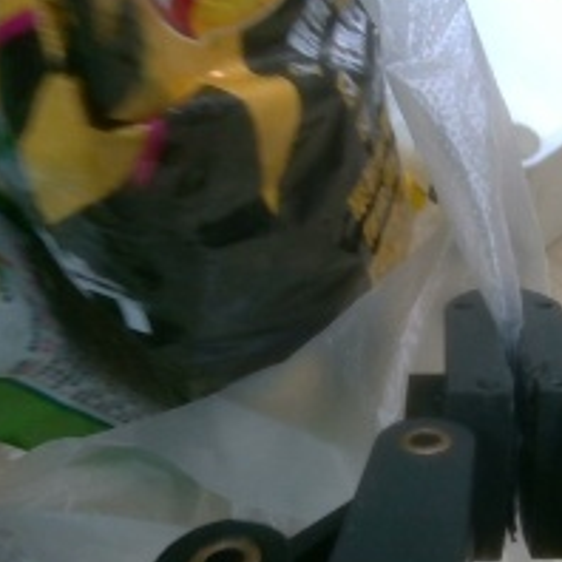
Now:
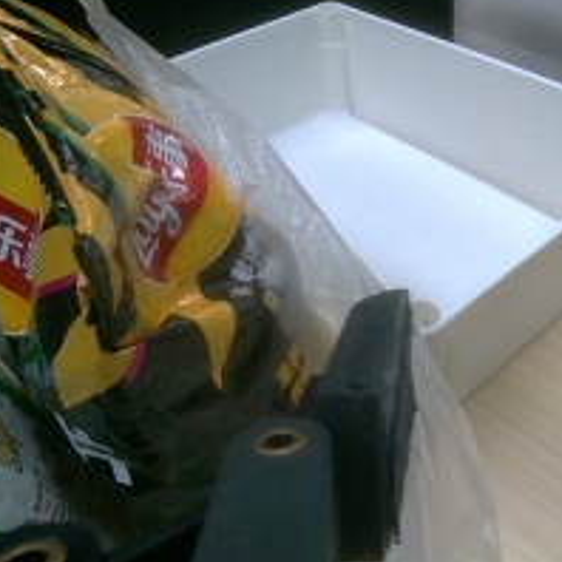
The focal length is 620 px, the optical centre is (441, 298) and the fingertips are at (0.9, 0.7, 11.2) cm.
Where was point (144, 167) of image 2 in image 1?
out of view
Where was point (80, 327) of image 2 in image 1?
[57, 88]
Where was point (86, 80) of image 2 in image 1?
out of view
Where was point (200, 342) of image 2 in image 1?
[247, 133]
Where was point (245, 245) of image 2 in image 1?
[309, 0]
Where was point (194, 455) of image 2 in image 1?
[234, 302]
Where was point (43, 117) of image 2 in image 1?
out of view
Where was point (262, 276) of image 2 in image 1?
[333, 53]
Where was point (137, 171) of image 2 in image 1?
out of view
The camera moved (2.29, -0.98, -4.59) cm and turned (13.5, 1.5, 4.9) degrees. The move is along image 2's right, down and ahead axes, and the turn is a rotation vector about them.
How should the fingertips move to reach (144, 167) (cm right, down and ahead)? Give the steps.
In image 1: out of view, so can't triangulate
Depth ≈ 13.8 cm
Right of the camera = (x - centre x) × depth / focal length = (144 - 441) × 13.8 / 620 = -6.6 cm
Down from the camera = (y - centre y) × depth / focal length = (167 - 298) × 13.8 / 620 = -2.9 cm
Offset = (right, down, depth) - fingertips = (-6.6, -2.9, 13.8) - (0.9, 0.7, 11.2) = (-7.5, -3.6, 2.6) cm
Between the fingers? no
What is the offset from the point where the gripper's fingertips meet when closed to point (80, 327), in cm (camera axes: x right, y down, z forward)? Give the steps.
In image 1: (57, 88)
Lens distortion: small
Corrected for the turn = (57, 88) rotated by (-13.5, -1.5, -4.9) degrees = (42, 272)
Disparity in y = 272 - 327 = -55 px
Pixels from centre = 272 - 298 = -26 px
Depth = (focal length × move down - pixels from centre × move ahead) / disparity = (620 × (-0.98) - (-26) × (-4.59)) / (-55) = (-607.6 - 119.34) / (-55) = -726.94 / (-55) = 13.2 cm
Right of the camera = (x - centre x) × depth / focal length = (80 - 441) × 13.2 / 620 = -7.7 cm
Down from the camera = (y - centre y) × depth / focal length = (327 - 298) × 13.2 / 620 = 0.6 cm
Offset = (right, down, depth) - fingertips = (-7.7, 0.6, 13.2) - (0.9, 0.7, 11.2) = (-8.6, -0.1, 2.0) cm
Between the fingers? no
